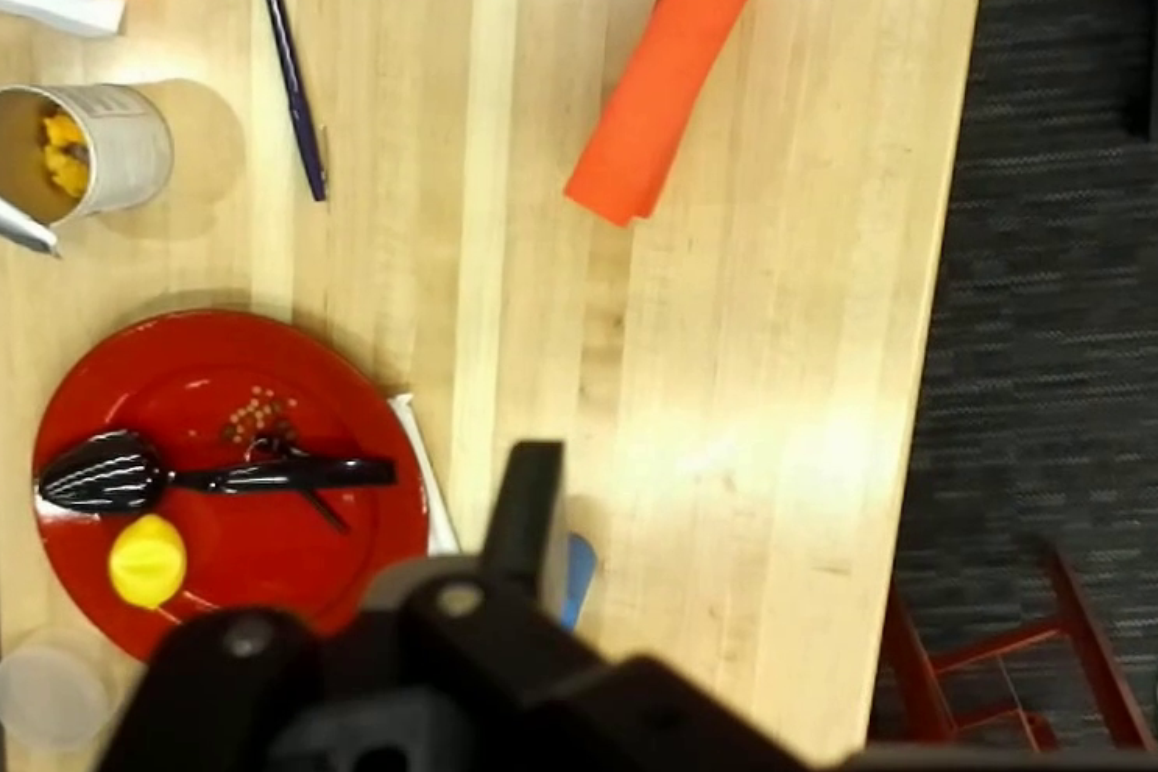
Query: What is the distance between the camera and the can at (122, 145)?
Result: 65.0 centimeters
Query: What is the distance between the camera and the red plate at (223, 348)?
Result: 71.1 centimeters
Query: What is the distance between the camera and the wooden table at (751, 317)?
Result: 69.9 centimeters
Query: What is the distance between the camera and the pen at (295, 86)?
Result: 67.9 centimeters
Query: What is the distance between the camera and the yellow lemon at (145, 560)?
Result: 71.8 centimeters
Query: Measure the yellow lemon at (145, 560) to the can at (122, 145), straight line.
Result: 25.7 centimeters
